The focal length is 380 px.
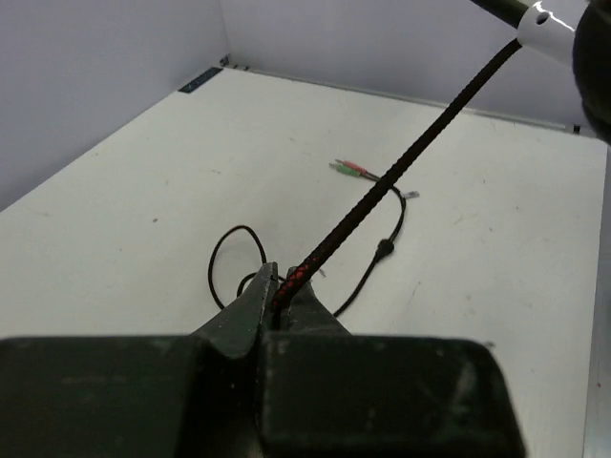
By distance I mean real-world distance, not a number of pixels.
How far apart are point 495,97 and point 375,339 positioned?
0.691 metres

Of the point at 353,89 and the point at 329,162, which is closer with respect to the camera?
the point at 329,162

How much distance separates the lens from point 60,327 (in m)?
0.385

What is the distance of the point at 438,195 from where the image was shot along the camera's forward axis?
0.467 meters

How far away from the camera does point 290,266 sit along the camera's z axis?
0.406 meters

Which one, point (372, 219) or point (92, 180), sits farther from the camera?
point (92, 180)

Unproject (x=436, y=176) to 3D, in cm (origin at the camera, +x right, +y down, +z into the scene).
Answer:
(18.1, -7.4, 49.0)

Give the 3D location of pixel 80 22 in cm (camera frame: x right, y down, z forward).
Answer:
(-31.4, -30.3, 53.4)

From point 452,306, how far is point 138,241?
36.2 centimetres

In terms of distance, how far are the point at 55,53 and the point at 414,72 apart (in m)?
0.556

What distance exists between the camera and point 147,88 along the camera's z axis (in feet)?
2.183

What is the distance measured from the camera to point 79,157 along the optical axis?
587mm

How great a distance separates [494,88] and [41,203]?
2.314ft

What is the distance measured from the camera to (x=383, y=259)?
41.0 centimetres

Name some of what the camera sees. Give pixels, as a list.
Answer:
- thin black cable (402, 165)

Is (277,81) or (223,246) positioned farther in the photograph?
(277,81)

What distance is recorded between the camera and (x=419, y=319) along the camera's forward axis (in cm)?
35.9

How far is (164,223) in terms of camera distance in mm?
473
